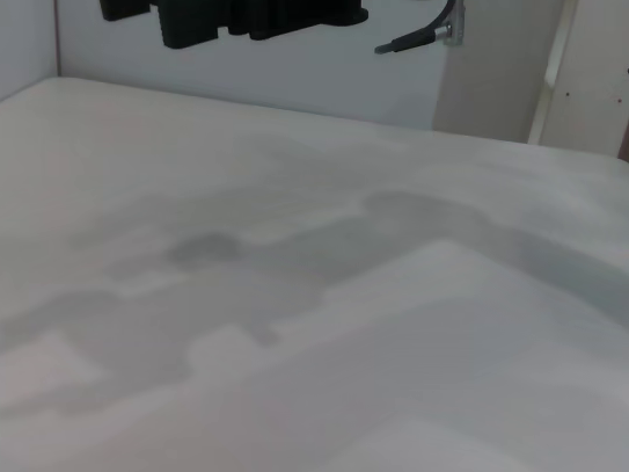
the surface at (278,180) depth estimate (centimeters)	55.9
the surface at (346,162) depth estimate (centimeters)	60.9
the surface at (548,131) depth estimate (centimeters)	165.9
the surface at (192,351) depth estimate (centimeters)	35.3
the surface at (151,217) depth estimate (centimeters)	47.9
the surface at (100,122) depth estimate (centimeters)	63.5
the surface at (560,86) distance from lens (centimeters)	162.2
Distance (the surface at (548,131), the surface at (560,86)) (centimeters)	10.5
